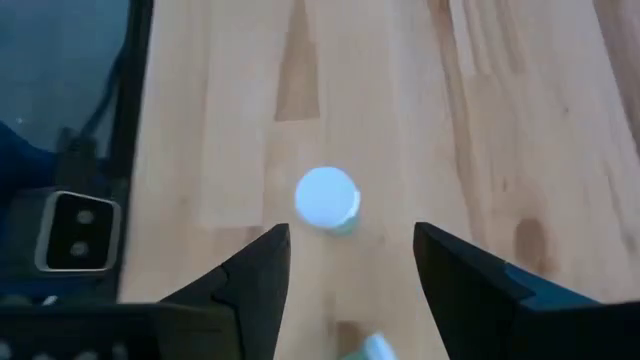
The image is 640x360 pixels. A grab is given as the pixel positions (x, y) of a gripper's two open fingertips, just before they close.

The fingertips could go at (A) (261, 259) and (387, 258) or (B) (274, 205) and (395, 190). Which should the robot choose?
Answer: B

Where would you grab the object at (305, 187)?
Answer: [[295, 235], [372, 182]]

